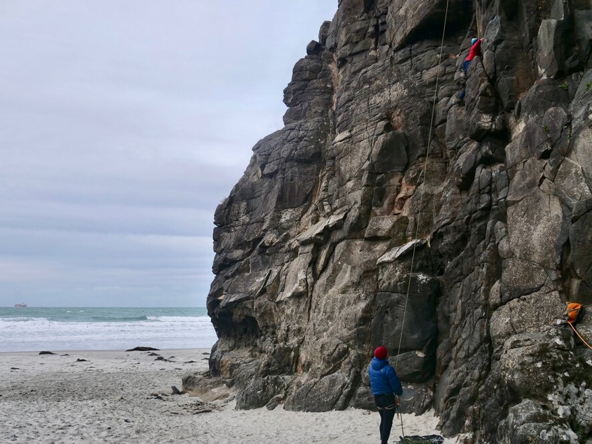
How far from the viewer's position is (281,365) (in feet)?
58.5

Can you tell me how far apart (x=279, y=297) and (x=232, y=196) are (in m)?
7.85

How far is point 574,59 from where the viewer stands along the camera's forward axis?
1112 centimetres

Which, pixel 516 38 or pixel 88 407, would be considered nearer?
pixel 516 38

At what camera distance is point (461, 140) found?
1537 cm

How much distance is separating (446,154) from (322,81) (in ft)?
31.3

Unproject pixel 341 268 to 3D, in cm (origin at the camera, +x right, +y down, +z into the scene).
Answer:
(162, 163, 1759)

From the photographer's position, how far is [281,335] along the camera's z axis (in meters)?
19.1

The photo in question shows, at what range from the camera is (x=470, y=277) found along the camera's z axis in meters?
12.6

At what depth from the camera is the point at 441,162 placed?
17.2 meters

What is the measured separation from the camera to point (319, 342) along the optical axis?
1669 centimetres

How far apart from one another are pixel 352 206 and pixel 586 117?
9475 mm

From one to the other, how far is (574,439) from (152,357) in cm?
3322

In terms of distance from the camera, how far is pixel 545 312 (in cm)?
996

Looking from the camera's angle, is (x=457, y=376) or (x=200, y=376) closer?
(x=457, y=376)

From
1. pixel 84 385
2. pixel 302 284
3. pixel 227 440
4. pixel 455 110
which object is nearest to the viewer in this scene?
pixel 227 440

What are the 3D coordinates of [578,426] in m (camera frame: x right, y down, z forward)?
(4.40, 3.20, 7.72)

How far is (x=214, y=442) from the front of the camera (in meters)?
13.1

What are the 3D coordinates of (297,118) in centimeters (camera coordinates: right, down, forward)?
(7, -514, 2469)

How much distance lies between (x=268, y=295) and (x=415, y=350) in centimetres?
798

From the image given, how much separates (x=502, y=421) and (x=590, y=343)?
203 cm

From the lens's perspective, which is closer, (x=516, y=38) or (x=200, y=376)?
(x=516, y=38)

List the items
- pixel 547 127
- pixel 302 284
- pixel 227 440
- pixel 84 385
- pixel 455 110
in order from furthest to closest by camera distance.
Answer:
pixel 84 385
pixel 302 284
pixel 455 110
pixel 227 440
pixel 547 127
